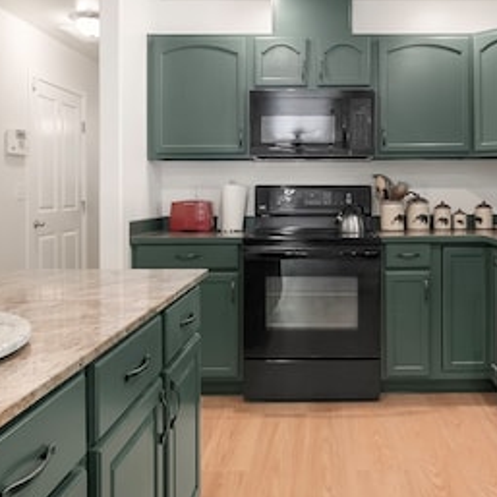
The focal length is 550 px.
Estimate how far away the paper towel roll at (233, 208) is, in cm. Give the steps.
Edges: (234, 182), (231, 233)
Physical span ≈ 33.6 cm
Apparent span = √((234 - 231)² + (233 - 182)²) = 51 px
Depth = focal length × physical span / apparent span = 550 × 33.6 / 51 = 362.4 cm
